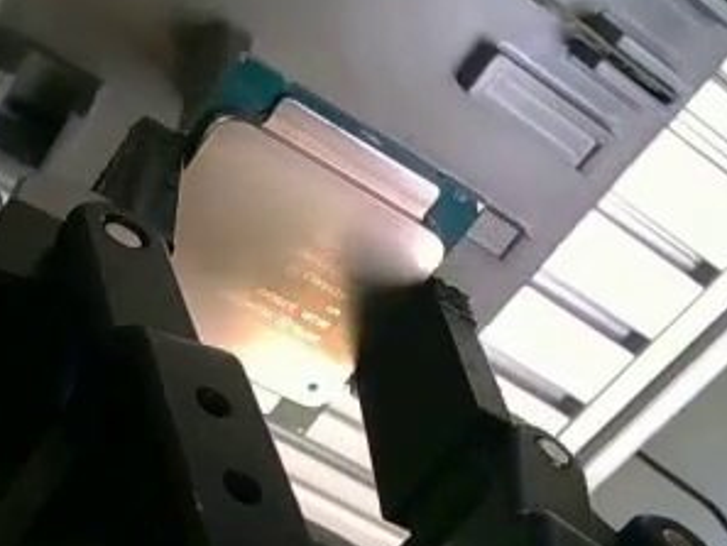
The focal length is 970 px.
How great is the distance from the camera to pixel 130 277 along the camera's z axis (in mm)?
99

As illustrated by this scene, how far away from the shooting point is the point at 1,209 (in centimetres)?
10.9

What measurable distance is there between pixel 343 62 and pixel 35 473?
264mm

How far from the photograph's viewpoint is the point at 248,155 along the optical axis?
13.8 cm

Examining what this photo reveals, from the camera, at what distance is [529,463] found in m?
0.117

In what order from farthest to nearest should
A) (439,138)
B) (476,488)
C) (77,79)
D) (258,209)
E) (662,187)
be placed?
(662,187), (439,138), (77,79), (258,209), (476,488)

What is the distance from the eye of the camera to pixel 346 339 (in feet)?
0.489

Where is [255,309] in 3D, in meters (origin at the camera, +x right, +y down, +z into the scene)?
(-0.016, 0.006, 0.144)

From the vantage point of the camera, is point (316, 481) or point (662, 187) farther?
point (316, 481)

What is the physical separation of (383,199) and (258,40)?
0.200m

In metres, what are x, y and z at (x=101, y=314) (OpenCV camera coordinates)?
(-0.025, 0.004, 0.092)

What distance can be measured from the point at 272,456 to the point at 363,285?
0.216 feet

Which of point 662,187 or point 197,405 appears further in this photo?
point 662,187

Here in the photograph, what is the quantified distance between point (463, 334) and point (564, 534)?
4.6cm

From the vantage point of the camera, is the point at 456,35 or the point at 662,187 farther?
the point at 662,187

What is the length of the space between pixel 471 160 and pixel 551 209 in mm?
39

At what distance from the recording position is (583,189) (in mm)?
373

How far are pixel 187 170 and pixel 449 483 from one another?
0.183 ft

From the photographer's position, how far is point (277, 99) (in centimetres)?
13.5

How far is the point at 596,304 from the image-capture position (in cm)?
40.9

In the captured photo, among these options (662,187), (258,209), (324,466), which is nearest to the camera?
(258,209)

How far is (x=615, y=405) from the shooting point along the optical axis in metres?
0.434

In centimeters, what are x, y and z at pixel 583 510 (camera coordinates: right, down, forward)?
(2.5, 2.8, 11.5)
